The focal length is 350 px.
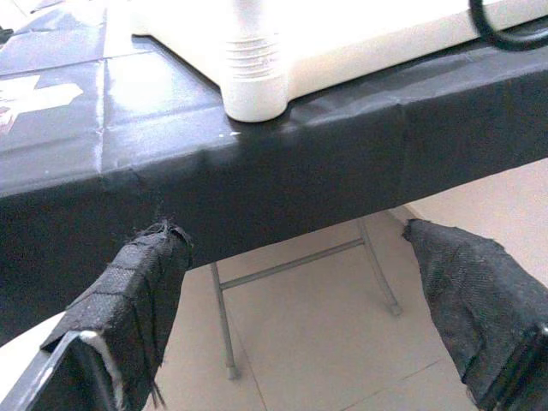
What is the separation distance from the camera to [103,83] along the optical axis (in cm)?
37.0

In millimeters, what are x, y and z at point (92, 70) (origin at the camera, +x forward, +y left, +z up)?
(399, 214, 157)

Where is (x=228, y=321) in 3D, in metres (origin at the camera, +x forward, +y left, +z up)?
(0.865, 0.121, -0.290)

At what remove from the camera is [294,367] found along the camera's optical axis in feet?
2.635

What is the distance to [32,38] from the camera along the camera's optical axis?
0.508 m

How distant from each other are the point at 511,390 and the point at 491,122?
0.321 metres

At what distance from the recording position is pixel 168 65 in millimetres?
396

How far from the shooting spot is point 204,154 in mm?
261

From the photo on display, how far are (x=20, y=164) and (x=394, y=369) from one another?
0.818 m

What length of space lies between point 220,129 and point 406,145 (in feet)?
0.534

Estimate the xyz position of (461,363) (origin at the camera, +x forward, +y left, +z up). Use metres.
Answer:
(0.076, -0.041, -0.035)

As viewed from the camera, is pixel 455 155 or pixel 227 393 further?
pixel 227 393

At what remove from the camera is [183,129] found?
284 mm

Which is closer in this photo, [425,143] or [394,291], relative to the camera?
[425,143]

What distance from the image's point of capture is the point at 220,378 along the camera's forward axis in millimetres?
793

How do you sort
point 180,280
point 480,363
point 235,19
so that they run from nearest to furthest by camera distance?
point 480,363 → point 180,280 → point 235,19

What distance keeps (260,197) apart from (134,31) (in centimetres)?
36.0

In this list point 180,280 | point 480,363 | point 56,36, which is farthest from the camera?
point 56,36

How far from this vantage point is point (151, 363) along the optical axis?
0.247 ft

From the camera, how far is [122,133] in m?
0.288

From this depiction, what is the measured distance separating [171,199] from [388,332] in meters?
0.747

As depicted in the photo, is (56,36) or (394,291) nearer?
(56,36)

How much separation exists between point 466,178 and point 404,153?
0.089 m
